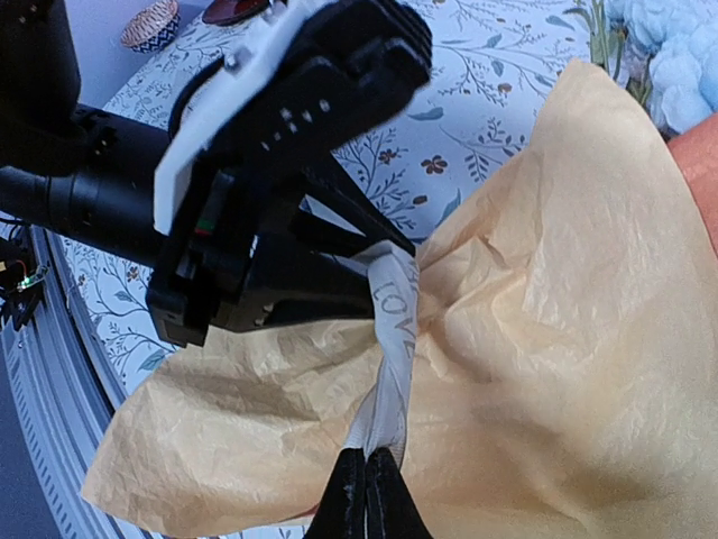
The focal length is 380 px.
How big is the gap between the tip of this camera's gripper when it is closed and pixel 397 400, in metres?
0.020

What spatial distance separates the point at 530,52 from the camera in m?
0.268

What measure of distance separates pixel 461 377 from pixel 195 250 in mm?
114

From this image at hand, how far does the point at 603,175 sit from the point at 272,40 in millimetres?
124

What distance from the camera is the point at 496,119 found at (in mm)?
250

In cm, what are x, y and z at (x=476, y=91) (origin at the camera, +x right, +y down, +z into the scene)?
(9.0, -13.6, 26.6)

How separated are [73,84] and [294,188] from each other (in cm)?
9.3

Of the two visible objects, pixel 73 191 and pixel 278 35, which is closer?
pixel 278 35

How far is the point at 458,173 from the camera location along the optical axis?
24.1 cm

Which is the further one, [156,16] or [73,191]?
[156,16]

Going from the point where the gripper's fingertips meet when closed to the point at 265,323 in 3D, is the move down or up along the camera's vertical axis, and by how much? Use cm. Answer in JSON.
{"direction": "up", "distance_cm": 2.9}

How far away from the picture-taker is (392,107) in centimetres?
7.2

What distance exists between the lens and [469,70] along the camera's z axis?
27.7 cm

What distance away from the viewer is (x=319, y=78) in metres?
0.068

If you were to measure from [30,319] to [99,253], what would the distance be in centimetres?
15.2

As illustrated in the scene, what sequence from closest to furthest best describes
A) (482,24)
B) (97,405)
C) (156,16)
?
(97,405), (482,24), (156,16)

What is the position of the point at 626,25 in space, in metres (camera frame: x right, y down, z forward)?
(0.169, -0.154, 0.168)

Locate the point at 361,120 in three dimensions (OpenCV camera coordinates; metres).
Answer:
(0.000, -0.031, 0.076)

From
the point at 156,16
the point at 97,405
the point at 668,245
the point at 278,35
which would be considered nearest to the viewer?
the point at 278,35

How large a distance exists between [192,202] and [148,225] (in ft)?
0.071

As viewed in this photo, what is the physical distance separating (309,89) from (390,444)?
0.279 ft

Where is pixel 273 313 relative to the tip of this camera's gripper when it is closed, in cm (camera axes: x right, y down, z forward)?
(-3.7, -3.3, 6.1)

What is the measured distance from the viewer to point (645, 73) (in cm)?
16.8

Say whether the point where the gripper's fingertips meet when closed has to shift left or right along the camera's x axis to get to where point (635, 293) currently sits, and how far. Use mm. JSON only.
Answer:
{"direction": "right", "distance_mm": 95}

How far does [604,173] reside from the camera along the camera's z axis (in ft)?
0.402

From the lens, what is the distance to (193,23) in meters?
0.517

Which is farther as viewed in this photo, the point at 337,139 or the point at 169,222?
the point at 169,222
